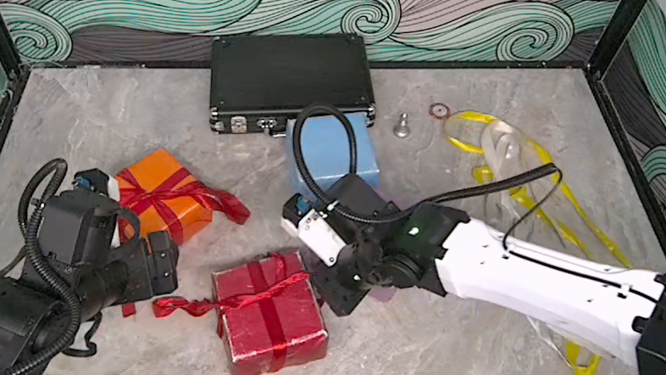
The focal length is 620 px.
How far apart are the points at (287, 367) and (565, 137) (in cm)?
66.2
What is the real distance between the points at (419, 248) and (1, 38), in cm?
95.1
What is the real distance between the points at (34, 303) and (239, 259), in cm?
49.4
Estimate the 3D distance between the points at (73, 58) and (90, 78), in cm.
8.4
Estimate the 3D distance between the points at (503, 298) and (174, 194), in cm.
53.9
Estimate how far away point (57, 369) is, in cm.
85.9
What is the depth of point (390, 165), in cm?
108.4
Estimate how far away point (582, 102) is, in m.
1.187
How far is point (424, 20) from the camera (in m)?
1.208
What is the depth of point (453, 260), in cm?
56.5
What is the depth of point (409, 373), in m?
0.854
